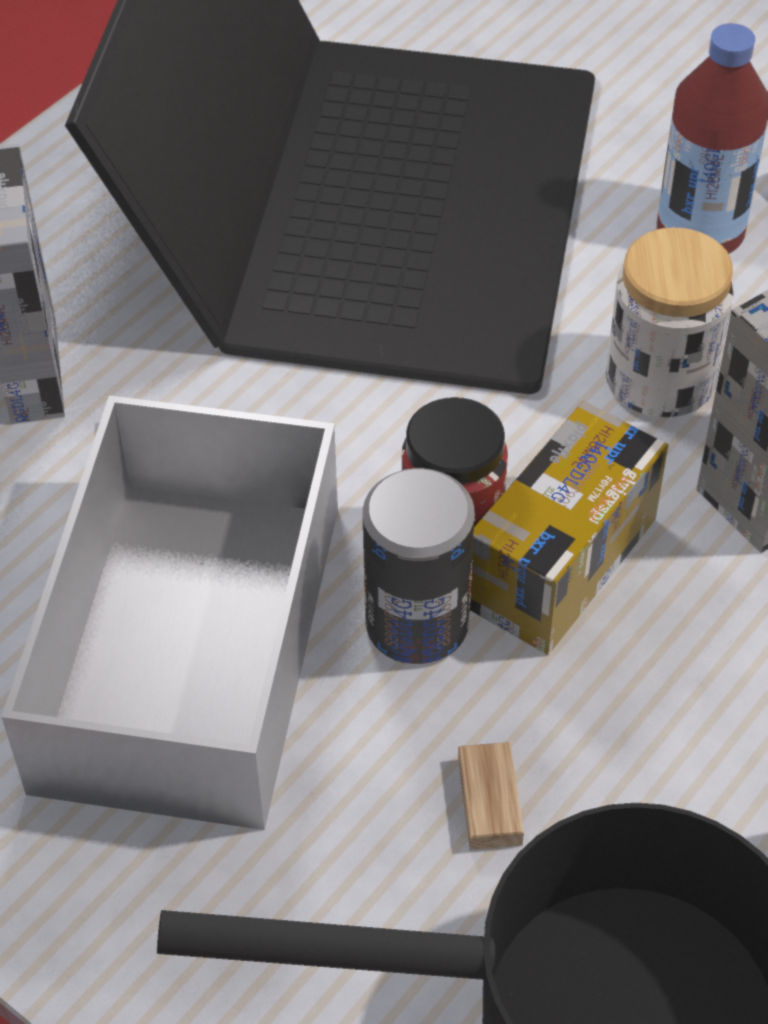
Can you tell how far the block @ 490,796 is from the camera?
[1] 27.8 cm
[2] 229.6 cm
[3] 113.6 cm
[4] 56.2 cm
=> [3]
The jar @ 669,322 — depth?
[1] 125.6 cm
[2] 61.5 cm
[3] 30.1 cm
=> [1]
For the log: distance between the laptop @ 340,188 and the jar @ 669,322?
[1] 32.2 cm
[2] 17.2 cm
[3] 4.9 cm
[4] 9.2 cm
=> [1]
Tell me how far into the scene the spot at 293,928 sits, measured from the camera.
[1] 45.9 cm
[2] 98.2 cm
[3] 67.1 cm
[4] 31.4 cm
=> [2]
